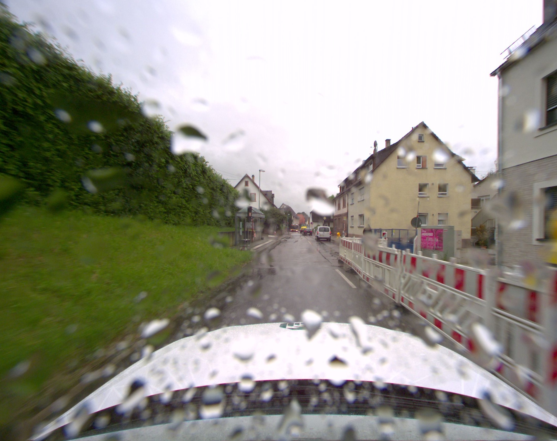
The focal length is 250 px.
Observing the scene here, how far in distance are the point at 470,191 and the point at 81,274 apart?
1143 inches

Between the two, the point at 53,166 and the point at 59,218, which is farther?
the point at 53,166

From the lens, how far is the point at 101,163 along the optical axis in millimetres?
8283

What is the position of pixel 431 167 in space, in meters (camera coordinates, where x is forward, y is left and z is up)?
(23.28, -14.93, 5.04)

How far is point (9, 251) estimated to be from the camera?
4.14 m

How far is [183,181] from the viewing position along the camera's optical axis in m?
13.0

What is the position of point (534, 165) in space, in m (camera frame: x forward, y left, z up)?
(6.25, -6.92, 1.46)

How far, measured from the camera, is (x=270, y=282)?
7049 millimetres

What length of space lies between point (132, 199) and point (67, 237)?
484cm

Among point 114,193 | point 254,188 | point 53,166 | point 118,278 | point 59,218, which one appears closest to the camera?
point 118,278

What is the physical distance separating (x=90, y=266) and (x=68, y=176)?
3921 mm

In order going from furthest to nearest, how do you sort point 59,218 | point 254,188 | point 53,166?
point 254,188
point 53,166
point 59,218

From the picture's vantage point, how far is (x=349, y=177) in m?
37.1

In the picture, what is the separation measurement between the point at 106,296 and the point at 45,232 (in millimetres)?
1975

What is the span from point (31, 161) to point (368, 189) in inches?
918

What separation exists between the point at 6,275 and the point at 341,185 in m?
43.3

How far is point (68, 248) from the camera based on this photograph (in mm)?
5060

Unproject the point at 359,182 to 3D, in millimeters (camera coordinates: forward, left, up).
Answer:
(26924, -9012, 4073)

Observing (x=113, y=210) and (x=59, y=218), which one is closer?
(x=59, y=218)

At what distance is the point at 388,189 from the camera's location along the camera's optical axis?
2355 centimetres

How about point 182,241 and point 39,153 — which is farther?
point 182,241

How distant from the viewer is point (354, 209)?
29.9 m

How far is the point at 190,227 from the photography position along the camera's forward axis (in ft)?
45.4
